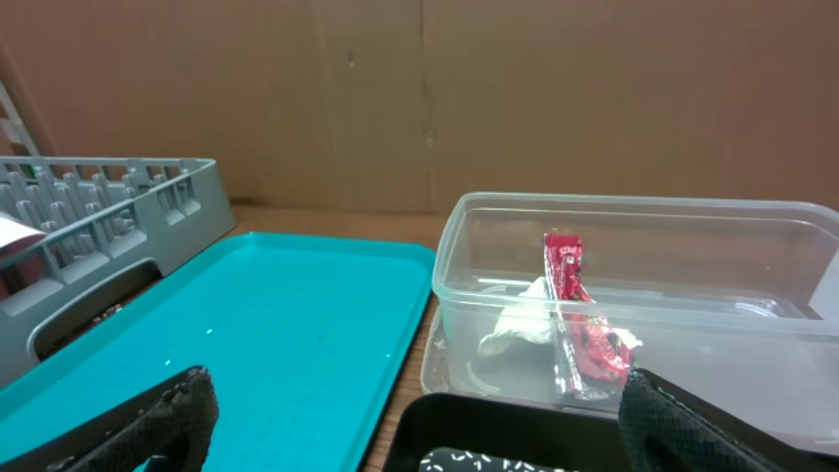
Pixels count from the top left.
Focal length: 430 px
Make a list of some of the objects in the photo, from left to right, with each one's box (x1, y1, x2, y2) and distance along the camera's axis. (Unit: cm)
1. blue tray: [0, 233, 434, 472]; 38.9 cm
2. gray dish rack: [0, 157, 235, 388]; 45.2 cm
3. clear plastic container: [426, 193, 839, 455]; 39.5 cm
4. white crumpled tissue: [478, 277, 551, 357]; 29.3 cm
5. red snack wrapper: [544, 233, 633, 400]; 27.9 cm

